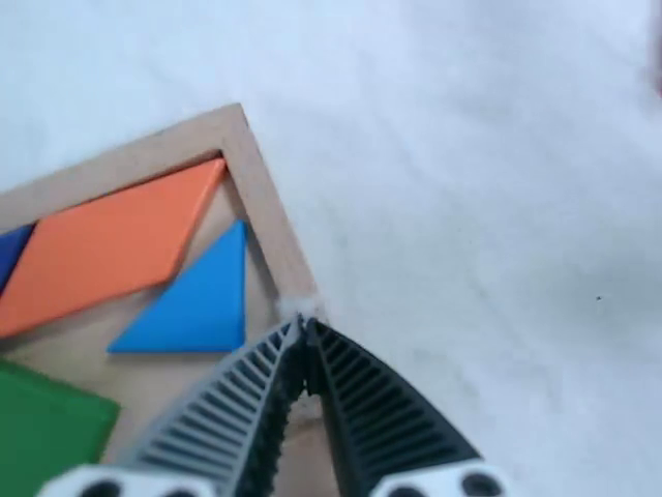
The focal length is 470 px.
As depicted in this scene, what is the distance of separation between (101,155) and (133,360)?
0.065 m

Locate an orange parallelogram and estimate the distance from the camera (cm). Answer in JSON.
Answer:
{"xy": [115, 243], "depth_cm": 14.1}

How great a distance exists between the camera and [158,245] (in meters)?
0.141

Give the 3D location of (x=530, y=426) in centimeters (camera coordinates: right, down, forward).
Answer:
(6.3, 5.5, 14.8)

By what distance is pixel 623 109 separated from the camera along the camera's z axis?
15.6 cm

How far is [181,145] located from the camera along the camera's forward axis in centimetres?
14.4

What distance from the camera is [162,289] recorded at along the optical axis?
14.7 centimetres

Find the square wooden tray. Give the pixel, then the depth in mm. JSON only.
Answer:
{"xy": [264, 198], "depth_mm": 145}

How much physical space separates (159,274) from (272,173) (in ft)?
0.150

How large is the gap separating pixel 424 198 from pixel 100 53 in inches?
4.28

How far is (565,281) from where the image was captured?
0.493ft

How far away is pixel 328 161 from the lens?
146mm

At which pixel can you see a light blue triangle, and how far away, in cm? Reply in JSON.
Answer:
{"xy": [202, 300], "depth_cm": 14.3}

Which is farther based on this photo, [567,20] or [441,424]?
[567,20]

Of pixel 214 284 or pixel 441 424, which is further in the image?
pixel 214 284

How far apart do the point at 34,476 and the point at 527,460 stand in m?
0.149

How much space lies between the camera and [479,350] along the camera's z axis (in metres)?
0.151

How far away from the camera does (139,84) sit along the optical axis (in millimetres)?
143

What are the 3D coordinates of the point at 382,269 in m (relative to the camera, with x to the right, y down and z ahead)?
(0.016, 0.005, 0.148)

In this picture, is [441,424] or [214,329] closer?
[441,424]
